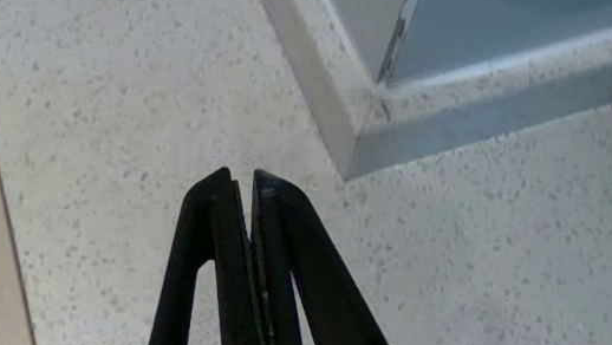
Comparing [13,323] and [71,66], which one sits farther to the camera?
[71,66]

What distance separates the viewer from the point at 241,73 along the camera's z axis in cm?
39.7

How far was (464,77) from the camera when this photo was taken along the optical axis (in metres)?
0.353

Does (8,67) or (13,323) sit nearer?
(13,323)

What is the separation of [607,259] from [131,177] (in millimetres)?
223

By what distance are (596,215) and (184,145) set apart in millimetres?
196

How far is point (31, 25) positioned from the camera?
15.61 inches

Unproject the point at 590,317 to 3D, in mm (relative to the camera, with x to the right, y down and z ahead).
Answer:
(123, 64, 357)

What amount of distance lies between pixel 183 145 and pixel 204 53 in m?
0.056

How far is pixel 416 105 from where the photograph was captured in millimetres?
346

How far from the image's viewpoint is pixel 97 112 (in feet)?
1.234

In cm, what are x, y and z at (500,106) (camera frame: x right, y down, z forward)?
(8.5, -2.9, 36.7)

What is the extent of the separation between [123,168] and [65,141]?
0.033m

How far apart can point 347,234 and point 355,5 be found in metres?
0.103

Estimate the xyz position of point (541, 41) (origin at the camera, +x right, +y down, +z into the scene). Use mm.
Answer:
(100, -56, 358)

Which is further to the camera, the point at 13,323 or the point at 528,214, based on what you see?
the point at 528,214

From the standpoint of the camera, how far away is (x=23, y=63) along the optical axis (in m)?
0.385

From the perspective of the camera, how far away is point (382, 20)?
319 mm

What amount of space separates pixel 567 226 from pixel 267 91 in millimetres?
156

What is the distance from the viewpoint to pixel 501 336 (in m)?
0.347

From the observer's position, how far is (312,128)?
38.6 cm
